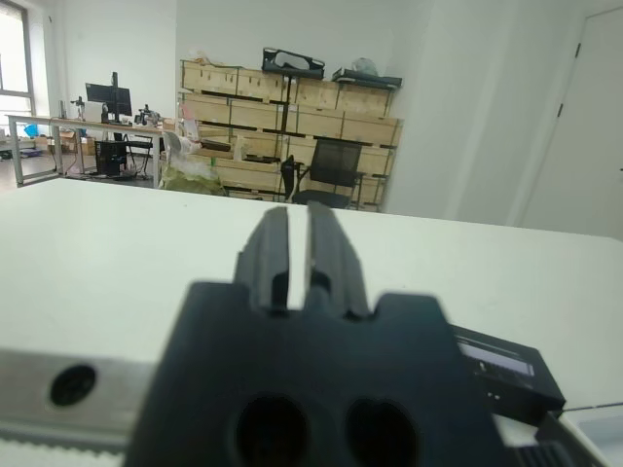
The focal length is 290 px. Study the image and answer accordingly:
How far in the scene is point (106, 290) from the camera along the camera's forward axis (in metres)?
0.260

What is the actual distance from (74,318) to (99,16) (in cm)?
419.8

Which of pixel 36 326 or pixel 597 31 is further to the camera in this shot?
pixel 597 31

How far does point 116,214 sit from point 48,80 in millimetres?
4269

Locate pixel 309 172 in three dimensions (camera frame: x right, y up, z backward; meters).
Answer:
(0.124, 0.528, -2.430)

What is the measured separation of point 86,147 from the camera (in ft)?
11.097

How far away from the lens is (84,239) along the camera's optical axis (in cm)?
34.6

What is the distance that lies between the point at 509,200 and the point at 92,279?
9.040 ft

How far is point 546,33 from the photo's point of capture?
6.306 feet

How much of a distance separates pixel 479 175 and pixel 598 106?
77.7 centimetres

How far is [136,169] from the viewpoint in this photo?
3495 millimetres

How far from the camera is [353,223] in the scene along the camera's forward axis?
0.556m

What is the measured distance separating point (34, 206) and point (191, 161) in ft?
6.500

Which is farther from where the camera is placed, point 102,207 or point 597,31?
point 597,31

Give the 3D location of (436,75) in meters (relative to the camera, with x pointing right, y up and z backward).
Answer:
(1.069, 1.201, -2.152)

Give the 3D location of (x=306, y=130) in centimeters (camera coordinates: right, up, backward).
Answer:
(10.3, 90.7, -249.9)

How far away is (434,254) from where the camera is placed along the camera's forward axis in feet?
1.478

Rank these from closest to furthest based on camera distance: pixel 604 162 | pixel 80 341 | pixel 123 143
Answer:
pixel 80 341 → pixel 604 162 → pixel 123 143

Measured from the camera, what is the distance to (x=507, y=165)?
2189mm

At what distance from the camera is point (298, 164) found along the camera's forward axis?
2.420m

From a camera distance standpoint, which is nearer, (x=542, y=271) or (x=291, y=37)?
(x=542, y=271)

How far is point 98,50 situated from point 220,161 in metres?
2.128

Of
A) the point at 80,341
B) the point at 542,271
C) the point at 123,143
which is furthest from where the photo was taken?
the point at 123,143
